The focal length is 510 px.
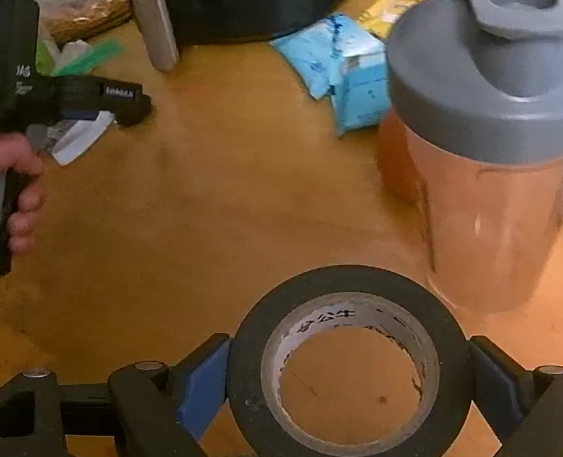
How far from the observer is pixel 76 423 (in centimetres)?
8.6

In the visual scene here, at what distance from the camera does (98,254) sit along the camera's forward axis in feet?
1.290

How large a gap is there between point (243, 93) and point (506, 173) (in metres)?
0.334

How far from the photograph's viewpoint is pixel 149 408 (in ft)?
0.266

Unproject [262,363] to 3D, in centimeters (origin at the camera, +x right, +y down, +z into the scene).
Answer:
(-0.5, 3.4, 12.7)

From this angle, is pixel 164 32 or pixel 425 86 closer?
pixel 425 86

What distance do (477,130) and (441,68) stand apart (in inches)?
0.95

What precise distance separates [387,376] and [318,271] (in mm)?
163

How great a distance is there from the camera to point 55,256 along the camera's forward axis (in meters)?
0.405

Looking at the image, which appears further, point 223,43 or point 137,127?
point 223,43

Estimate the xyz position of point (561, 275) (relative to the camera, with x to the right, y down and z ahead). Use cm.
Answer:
(17.3, 3.0, 28.3)

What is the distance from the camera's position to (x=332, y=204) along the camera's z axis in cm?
36.3

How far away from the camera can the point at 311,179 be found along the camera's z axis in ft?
1.248

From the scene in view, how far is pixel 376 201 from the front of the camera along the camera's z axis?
0.354 meters

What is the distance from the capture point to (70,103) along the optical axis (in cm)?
34.8

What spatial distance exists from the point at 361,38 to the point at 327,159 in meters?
0.129

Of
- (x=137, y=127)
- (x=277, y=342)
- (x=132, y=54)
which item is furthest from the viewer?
(x=132, y=54)

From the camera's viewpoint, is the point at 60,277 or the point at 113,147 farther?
the point at 113,147

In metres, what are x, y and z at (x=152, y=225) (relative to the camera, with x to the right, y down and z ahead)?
(-0.102, -0.002, 0.395)

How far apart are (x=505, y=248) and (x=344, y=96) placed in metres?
0.216

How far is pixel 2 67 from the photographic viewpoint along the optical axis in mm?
291

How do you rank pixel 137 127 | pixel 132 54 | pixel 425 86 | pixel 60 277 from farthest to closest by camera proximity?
1. pixel 132 54
2. pixel 137 127
3. pixel 60 277
4. pixel 425 86

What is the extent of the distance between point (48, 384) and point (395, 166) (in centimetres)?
27.5
